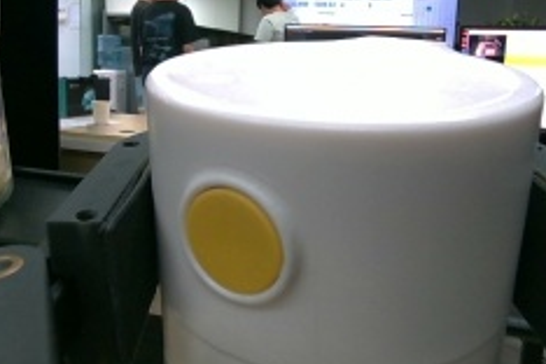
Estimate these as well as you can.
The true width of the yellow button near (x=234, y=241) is 1.3 cm.
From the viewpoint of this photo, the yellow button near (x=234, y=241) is 5.8 cm away.
